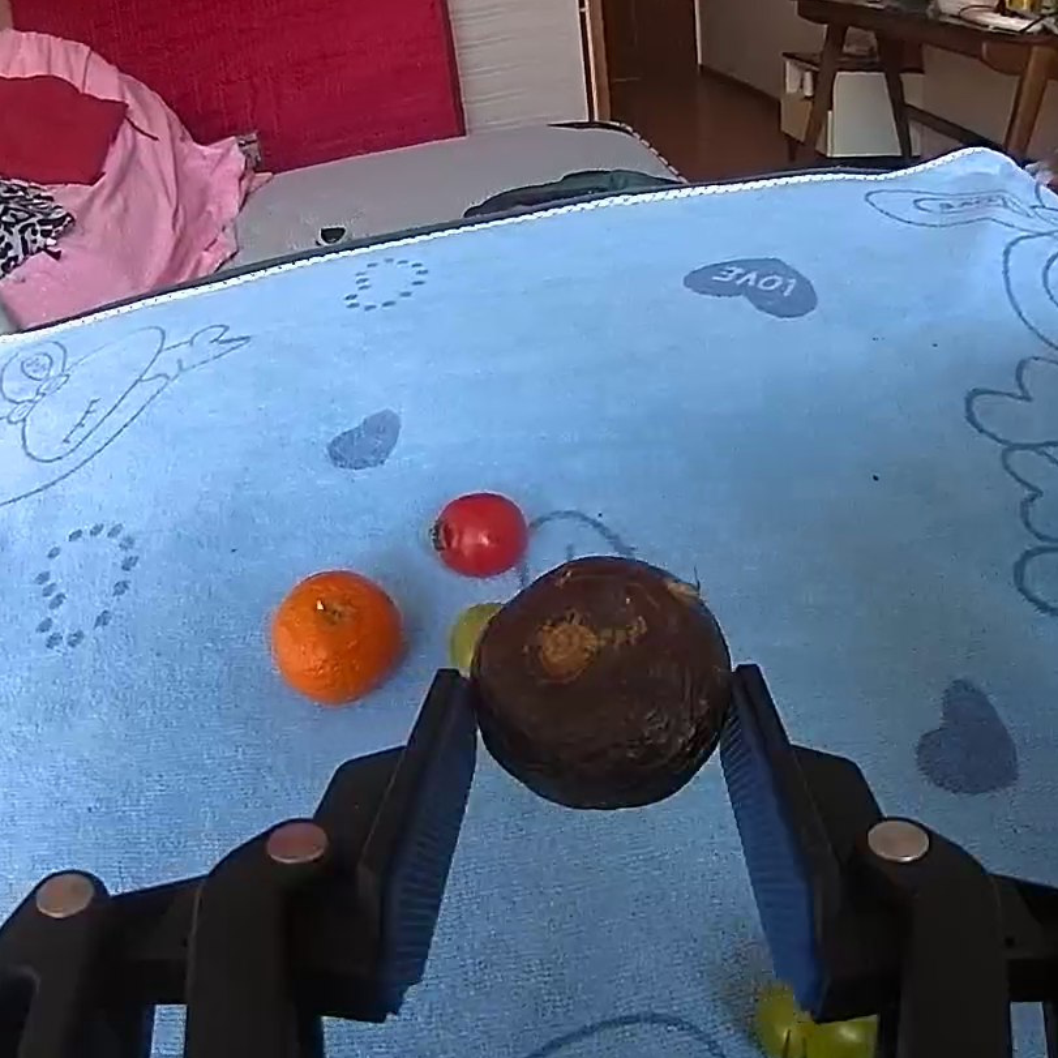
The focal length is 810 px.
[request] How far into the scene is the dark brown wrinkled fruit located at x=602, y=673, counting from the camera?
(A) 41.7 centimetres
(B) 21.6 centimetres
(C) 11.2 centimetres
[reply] (C)
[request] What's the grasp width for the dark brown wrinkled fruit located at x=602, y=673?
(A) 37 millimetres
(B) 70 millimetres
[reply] (A)
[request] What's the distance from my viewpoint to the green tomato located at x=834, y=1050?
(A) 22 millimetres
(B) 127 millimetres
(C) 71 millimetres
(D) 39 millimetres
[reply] (B)
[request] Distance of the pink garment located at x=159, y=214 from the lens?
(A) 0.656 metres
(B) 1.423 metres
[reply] (B)
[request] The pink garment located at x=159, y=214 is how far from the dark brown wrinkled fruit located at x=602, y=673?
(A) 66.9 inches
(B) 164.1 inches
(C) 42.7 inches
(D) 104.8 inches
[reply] (A)
